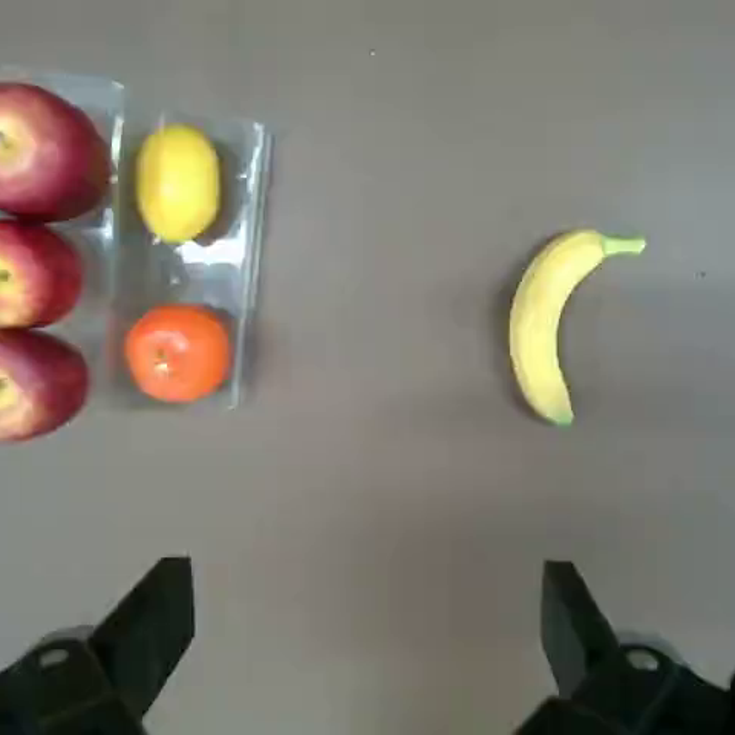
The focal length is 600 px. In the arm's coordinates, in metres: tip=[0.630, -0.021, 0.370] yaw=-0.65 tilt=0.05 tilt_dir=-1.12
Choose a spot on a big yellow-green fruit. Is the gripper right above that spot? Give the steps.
Big yellow-green fruit: at (176, 160)
Spot straight below the gripper: (379, 370)
Offset right in the image ≈ -0.143 m
Offset up in the image ≈ 0.163 m
Image right, in the arm's axes = (cos(yaw), sin(yaw)) = (cos(-0.65), sin(-0.65)) = (0.796, -0.605)
Image up, in the arm's axes = (-sin(yaw), cos(yaw)) = (0.605, 0.796)
Move = offset right × image right + offset up × image up = -0.143 × (0.796, -0.605) + 0.163 × (0.605, 0.796) = (-0.015, 0.216) m
Target = tip + move = (0.630, -0.021) + (-0.015, 0.216) = (0.615, 0.195) m
Length of the move = √((-0.015)² + 0.216²) = 0.217 m
Lined up (within 0.02 m)? 0.217 ≥ 0.02, so no
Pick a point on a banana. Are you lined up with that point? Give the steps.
Banana: at (574, 253)
Spot straight below the gripper: (379, 370)
Offset right in the image ≈ 0.159 m
Offset up in the image ≈ 0.098 m
Image right, in the arm's axes = (cos(yaw), sin(yaw)) = (cos(-0.65), sin(-0.65)) = (0.796, -0.605)
Image up, in the arm's axes = (-sin(yaw), cos(yaw)) = (0.605, 0.796)
Move = offset right × image right + offset up × image up = 0.159 × (0.796, -0.605) + 0.098 × (0.605, 0.796) = (0.186, -0.018) m
Target = tip + move = (0.630, -0.021) + (0.186, -0.018) = (0.816, -0.039) m
Length of the move = √(0.186² + (-0.018)²) = 0.187 m
Lined up (within 0.02 m)? 0.187 ≥ 0.02, so no
